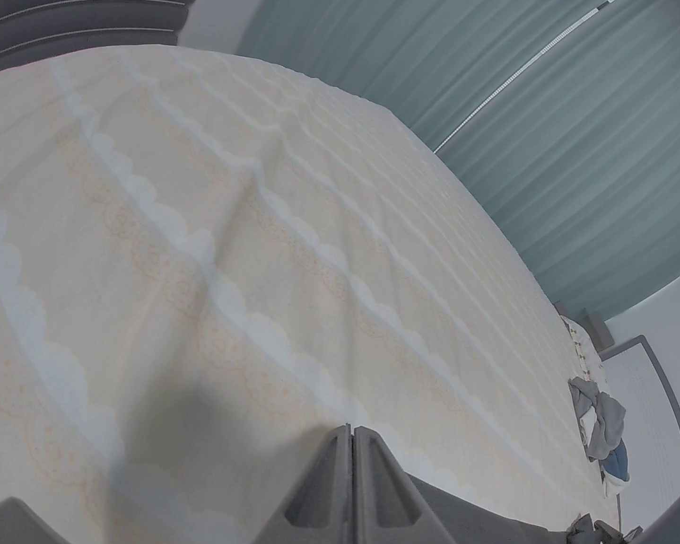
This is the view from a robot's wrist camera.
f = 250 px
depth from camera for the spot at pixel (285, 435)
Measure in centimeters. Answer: ~8.7 centimeters
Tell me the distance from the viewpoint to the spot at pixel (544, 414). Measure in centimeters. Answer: ~26.1 centimeters
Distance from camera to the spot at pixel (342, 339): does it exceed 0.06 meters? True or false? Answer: True
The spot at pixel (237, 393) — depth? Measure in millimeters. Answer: ~87 millimeters
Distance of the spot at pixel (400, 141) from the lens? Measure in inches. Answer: ~25.7 inches
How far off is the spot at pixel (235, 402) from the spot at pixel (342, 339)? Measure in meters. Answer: ~0.068 meters
